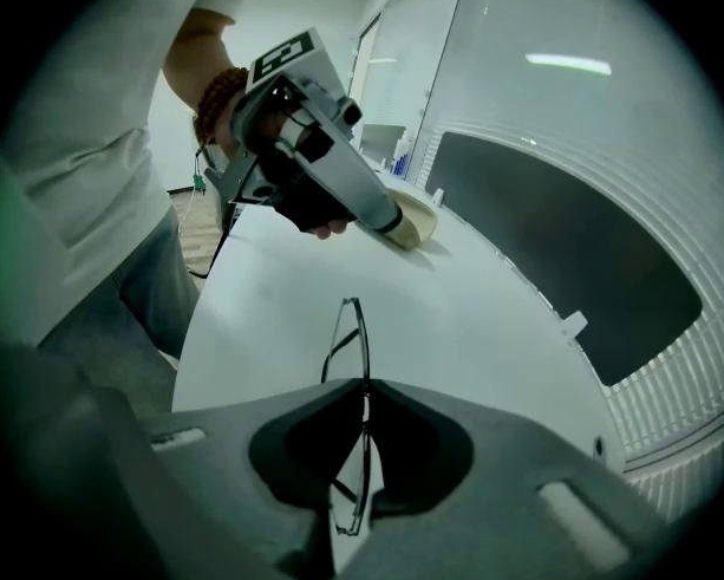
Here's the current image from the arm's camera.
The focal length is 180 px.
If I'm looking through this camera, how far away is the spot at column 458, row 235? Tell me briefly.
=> From where the picture was taken, the spot at column 458, row 235 is about 405mm away.
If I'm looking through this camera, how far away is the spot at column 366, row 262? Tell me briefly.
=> From where the picture was taken, the spot at column 366, row 262 is about 259mm away.
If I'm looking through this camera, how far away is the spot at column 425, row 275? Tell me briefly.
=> From where the picture was taken, the spot at column 425, row 275 is about 264mm away.
